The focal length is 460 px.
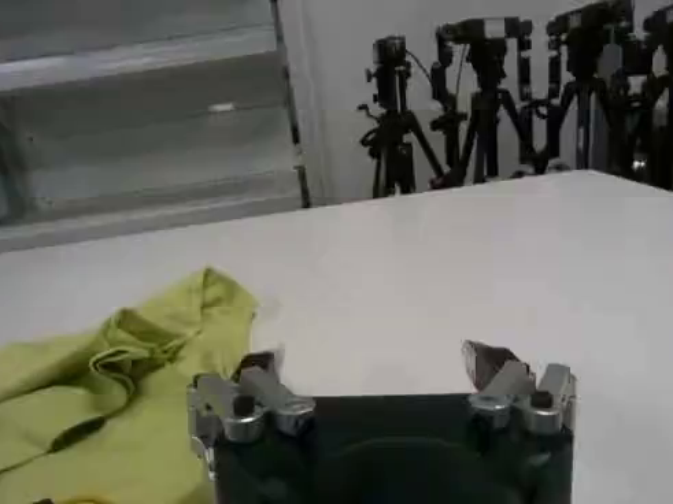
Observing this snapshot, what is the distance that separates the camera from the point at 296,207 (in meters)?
1.09

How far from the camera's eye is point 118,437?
0.25 metres

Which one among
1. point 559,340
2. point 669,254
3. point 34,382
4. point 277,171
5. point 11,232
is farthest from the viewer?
point 277,171

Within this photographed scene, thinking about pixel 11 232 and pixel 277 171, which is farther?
pixel 277 171

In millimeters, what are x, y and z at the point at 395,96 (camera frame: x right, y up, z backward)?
(142, 368, -1077)

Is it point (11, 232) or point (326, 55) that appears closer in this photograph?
point (11, 232)

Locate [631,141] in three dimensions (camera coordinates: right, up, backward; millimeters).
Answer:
(745, 279, -1095)

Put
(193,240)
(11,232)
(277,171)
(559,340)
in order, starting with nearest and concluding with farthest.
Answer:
(559,340) → (193,240) → (11,232) → (277,171)

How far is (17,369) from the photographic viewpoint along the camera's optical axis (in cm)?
32.0

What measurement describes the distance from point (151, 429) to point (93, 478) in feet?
0.11

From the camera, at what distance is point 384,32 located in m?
1.52

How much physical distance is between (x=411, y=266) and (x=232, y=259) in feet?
0.69

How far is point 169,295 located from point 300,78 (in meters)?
1.18

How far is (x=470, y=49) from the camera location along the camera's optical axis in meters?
1.17

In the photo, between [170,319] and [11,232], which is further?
[11,232]

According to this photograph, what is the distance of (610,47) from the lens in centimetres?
113.3

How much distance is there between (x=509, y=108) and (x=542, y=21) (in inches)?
22.44

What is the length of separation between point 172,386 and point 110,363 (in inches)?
2.15

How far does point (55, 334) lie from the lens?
0.39m

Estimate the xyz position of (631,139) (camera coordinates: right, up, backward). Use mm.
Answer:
(747, 286, -1098)

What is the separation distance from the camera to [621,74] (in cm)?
104.0

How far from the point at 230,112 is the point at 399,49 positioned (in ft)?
2.00

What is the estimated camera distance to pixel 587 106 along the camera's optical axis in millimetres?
1173
